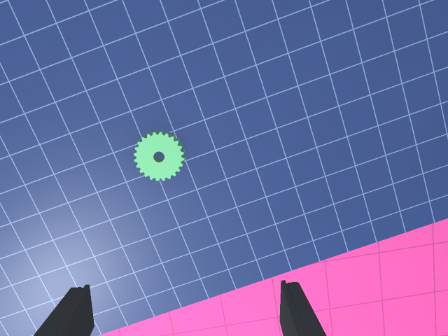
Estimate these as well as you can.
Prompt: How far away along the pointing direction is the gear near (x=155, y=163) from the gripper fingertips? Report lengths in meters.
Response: Still 0.17 m.

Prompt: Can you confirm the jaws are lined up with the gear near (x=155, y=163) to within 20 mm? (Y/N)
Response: N.

